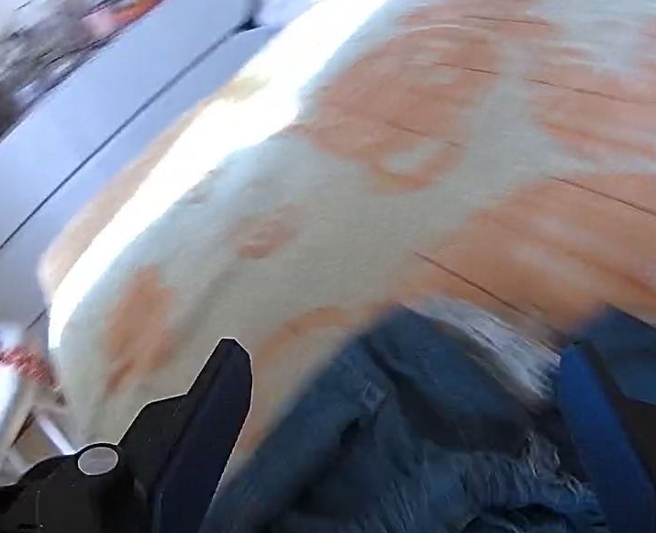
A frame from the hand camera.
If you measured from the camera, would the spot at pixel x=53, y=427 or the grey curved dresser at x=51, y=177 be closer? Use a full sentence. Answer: In this photo, of the spot at pixel x=53, y=427 and the grey curved dresser at x=51, y=177, the one closer to the camera is the spot at pixel x=53, y=427.
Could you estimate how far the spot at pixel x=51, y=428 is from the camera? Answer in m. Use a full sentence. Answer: As far as I can tell, the spot at pixel x=51, y=428 is 0.683m from the camera.
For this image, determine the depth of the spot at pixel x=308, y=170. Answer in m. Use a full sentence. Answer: The camera is separated from the spot at pixel x=308, y=170 by 0.467m.
